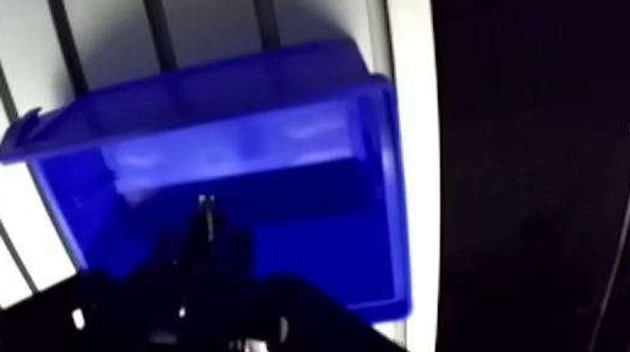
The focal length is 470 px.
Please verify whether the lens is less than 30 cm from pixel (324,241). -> yep
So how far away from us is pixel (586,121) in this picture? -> about 122.4 cm
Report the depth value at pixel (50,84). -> about 21.2 cm
